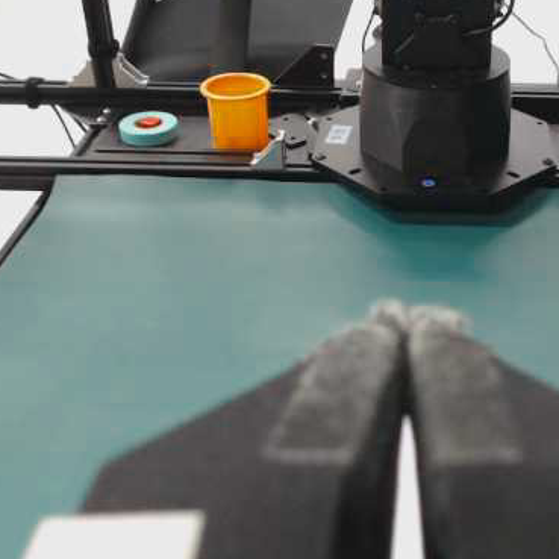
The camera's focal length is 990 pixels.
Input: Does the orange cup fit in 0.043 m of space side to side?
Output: no
